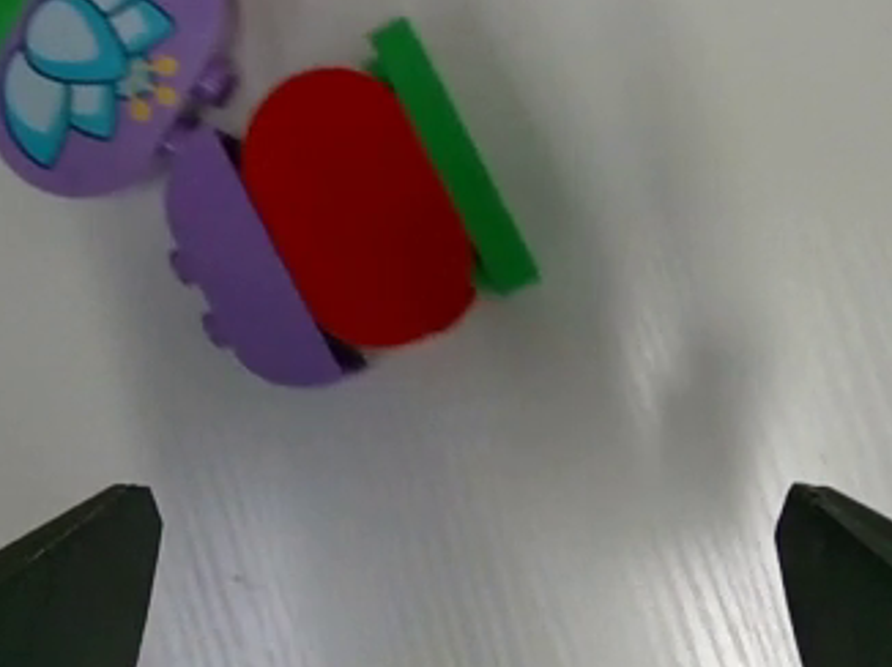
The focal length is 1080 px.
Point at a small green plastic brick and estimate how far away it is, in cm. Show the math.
Pixel: (400, 58)
Edge pixels: (383, 27), (516, 288)
Span in the image = sqrt((516 - 383)^2 + (288 - 27)^2) = 293 px
True span: about 6.2 cm
Distance from the camera = focal length * true span / span in the image = 1080 * 6.2 / 293 = 22.9 cm
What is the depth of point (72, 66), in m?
0.230
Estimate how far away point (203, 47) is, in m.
0.233
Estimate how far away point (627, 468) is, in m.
0.259
